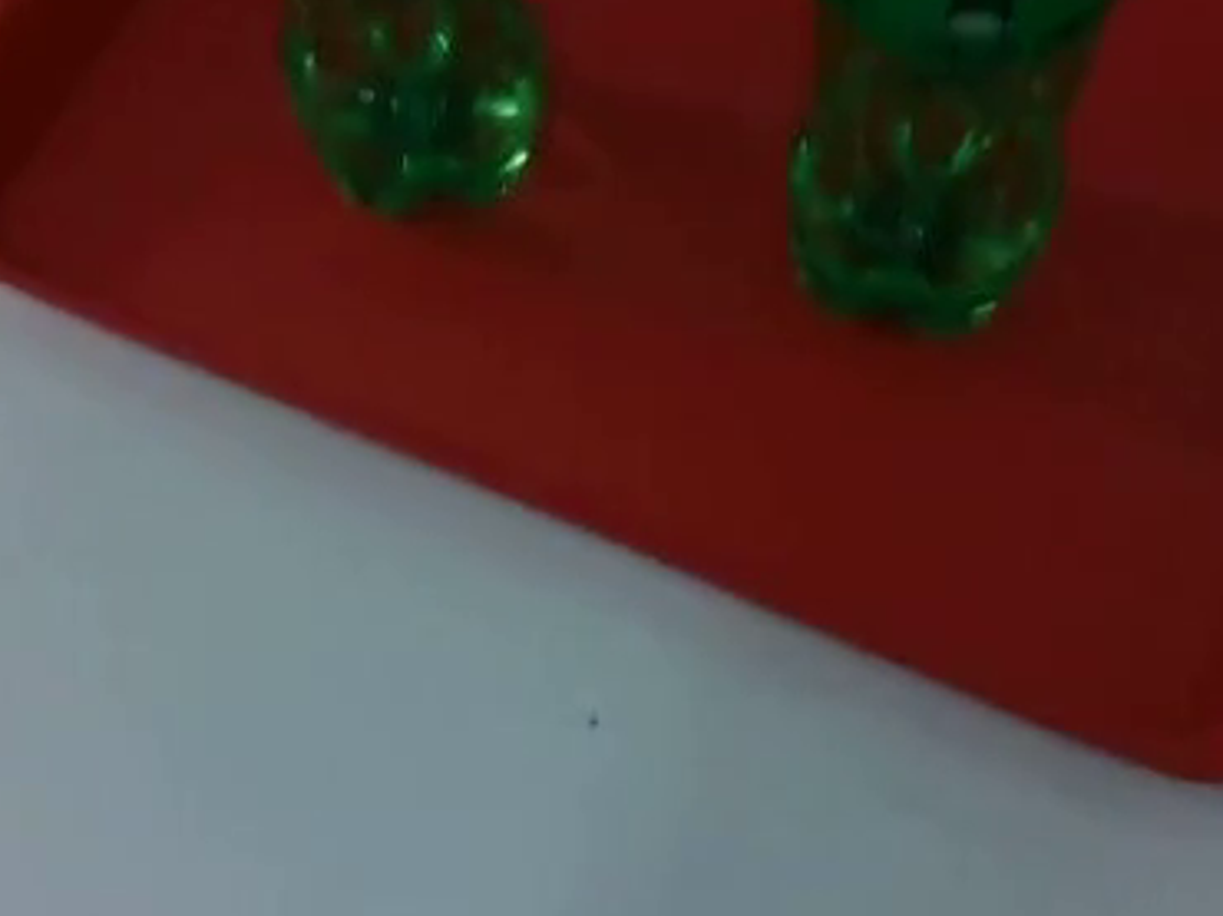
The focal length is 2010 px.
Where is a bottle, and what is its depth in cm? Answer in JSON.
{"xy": [411, 38], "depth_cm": 43.6}
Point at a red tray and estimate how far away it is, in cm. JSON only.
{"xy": [1165, 510], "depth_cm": 44.9}
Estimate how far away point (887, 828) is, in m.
0.43
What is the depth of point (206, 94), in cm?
50.2
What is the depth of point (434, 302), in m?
0.48
